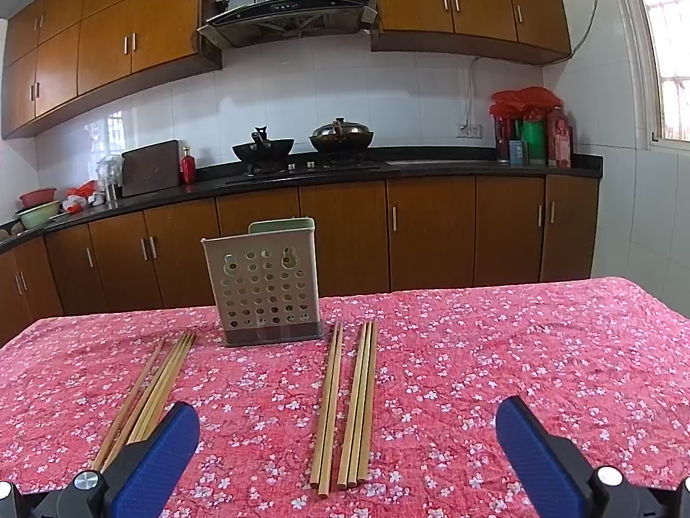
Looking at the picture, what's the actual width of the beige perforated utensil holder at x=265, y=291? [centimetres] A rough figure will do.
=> Approx. 13 centimetres
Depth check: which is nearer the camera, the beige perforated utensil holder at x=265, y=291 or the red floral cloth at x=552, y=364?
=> The red floral cloth
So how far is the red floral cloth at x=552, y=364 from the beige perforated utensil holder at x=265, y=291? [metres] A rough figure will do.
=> Approx. 0.34 metres
